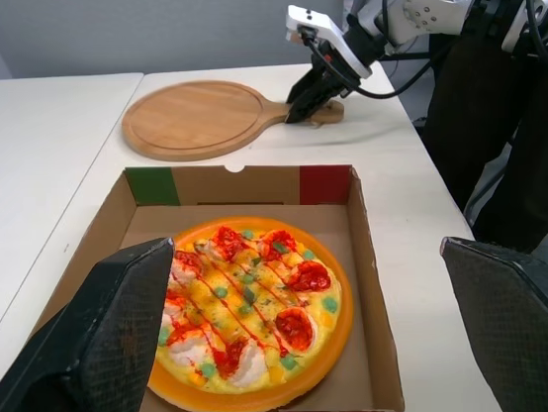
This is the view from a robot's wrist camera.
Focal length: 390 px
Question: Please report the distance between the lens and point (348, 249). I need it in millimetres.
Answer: Approximately 332 millimetres

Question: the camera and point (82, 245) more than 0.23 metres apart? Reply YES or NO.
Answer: YES

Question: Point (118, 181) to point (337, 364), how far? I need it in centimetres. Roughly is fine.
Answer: Approximately 24 centimetres

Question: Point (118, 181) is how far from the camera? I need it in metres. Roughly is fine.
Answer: Approximately 0.35 metres

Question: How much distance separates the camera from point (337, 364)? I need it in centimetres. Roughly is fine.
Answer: Approximately 25 centimetres

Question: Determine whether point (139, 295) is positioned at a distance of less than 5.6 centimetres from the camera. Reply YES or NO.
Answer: NO

